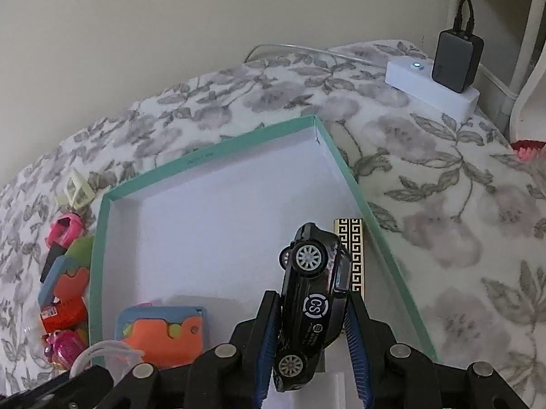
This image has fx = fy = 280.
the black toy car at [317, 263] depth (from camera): 0.11 metres
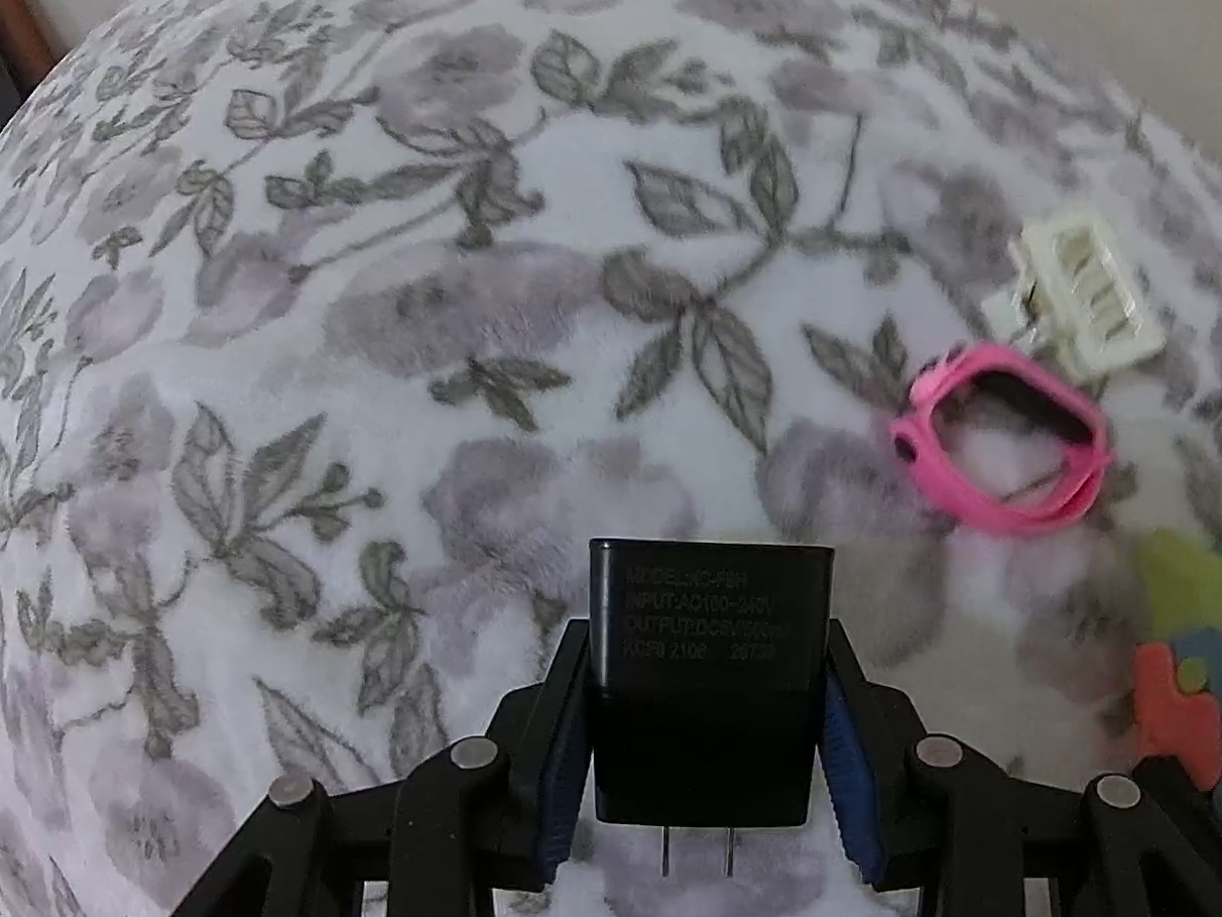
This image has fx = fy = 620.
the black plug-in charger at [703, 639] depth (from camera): 0.10 metres
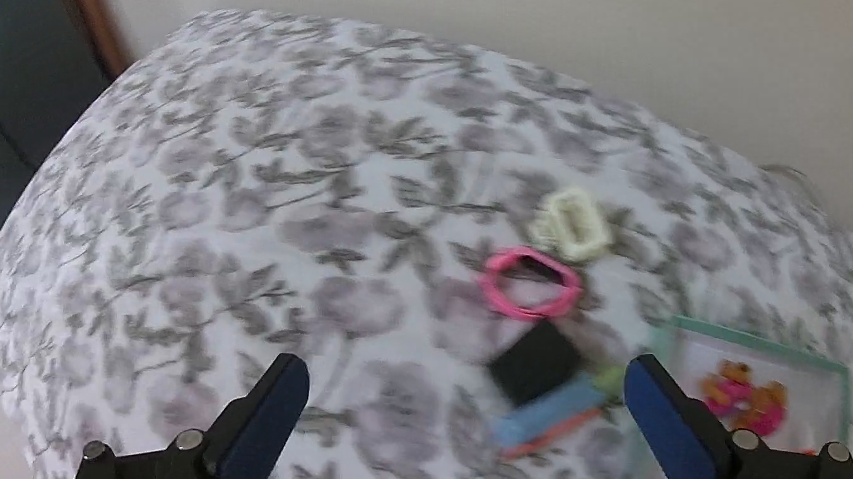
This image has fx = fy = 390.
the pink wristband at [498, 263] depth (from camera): 0.27 metres
